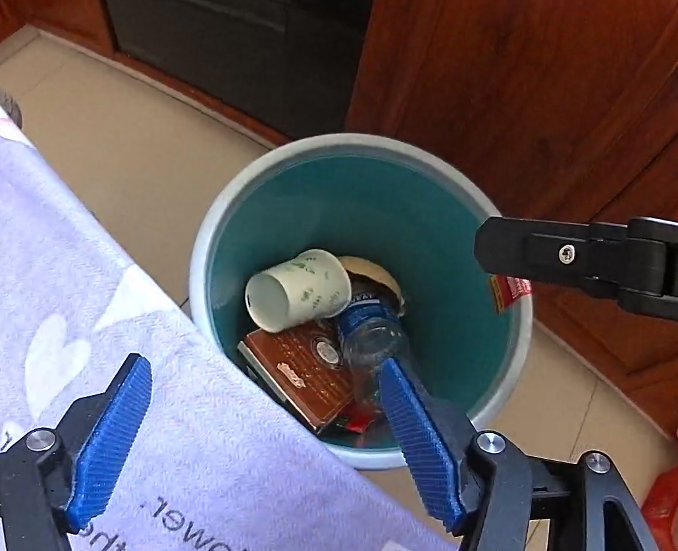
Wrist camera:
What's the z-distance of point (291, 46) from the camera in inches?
20.1 in
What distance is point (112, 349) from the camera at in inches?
6.1 in
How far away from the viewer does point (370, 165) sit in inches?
12.2 in
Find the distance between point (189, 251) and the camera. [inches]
27.0 in
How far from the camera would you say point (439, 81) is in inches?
17.3 in
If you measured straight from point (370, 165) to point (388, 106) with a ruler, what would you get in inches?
9.9 in
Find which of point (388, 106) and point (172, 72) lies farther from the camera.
Point (172, 72)
